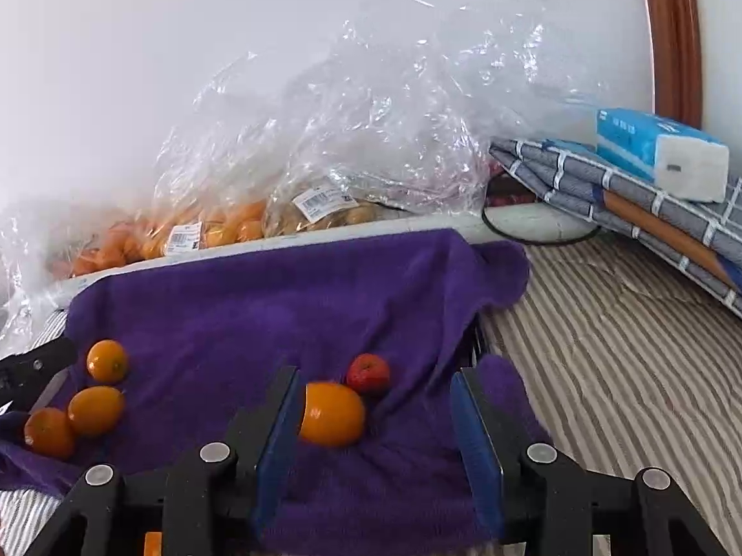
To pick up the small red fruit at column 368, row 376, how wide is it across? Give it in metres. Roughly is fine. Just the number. 0.02
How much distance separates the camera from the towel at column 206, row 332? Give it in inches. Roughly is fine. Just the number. 11
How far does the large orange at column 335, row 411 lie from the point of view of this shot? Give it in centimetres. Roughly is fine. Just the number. 17
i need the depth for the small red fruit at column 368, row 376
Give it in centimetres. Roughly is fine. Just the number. 20
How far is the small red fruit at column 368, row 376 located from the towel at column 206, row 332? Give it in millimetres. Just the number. 146
